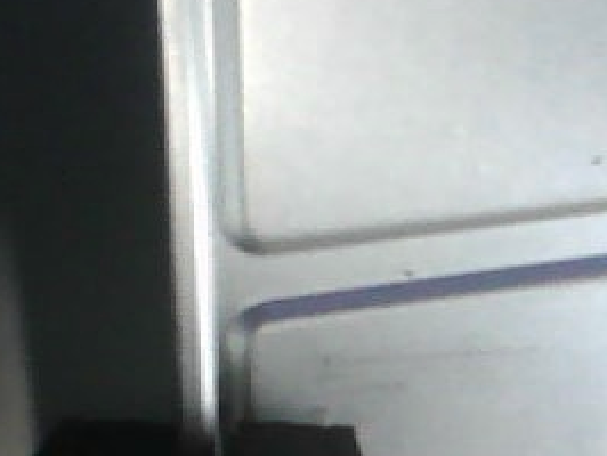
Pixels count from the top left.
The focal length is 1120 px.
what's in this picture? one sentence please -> a blurry close-up of a pale silvery surface with rounded-corner panels, a shiny vertical edge and a dark area on the left.
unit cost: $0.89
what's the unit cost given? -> the unit cost is $0.89.
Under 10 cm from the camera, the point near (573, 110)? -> nope
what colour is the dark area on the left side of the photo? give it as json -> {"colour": "black"}
